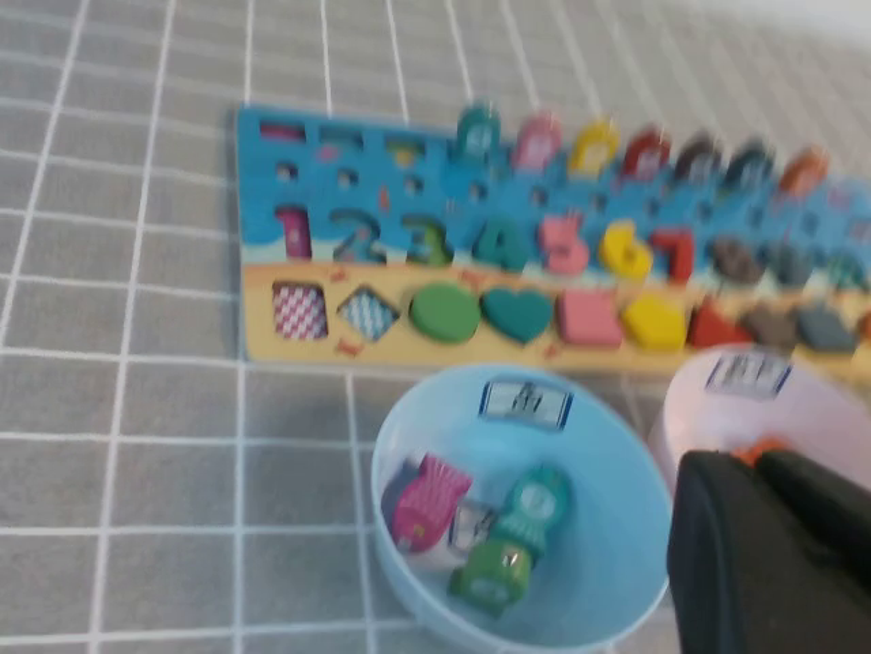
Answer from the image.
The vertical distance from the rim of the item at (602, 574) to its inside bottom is 0.04 meters.
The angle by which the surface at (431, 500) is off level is 4 degrees.
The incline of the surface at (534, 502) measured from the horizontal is 4 degrees.
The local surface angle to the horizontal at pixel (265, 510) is 0 degrees.
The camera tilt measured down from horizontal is 48 degrees.
